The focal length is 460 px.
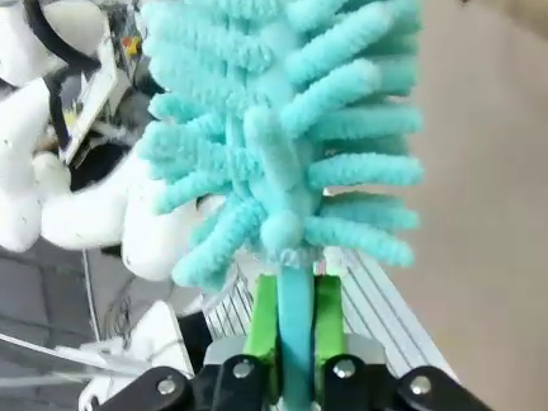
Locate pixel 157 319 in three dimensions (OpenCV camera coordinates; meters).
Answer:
(-0.282, 0.276, 1.070)

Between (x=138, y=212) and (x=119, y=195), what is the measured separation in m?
0.078

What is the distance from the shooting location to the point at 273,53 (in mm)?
97

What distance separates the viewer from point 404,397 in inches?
3.61

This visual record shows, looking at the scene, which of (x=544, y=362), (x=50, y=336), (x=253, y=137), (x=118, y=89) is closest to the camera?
(x=253, y=137)

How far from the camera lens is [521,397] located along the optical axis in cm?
45.0

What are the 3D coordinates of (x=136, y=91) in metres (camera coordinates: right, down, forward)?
(-0.674, -0.551, 2.125)

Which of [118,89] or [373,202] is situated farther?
[118,89]

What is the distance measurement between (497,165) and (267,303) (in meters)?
0.532

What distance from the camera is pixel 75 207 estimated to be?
2.608ft

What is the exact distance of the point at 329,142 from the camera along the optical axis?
0.105 metres

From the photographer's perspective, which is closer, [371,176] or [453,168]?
[371,176]

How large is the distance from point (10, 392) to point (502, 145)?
354.2cm

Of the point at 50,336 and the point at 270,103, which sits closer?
the point at 270,103

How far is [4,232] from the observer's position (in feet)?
2.501

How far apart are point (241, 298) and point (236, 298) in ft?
0.082

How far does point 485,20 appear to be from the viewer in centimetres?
62.5

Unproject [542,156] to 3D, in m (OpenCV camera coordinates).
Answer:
(0.342, -0.061, 0.515)

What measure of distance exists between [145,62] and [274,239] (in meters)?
2.105

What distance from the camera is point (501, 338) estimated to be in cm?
49.2

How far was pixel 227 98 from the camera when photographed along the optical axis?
10.0 centimetres

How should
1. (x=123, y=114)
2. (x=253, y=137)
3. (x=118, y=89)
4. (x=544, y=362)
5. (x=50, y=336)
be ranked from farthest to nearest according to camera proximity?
(x=50, y=336) → (x=123, y=114) → (x=118, y=89) → (x=544, y=362) → (x=253, y=137)

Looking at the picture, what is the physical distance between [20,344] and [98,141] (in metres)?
1.742
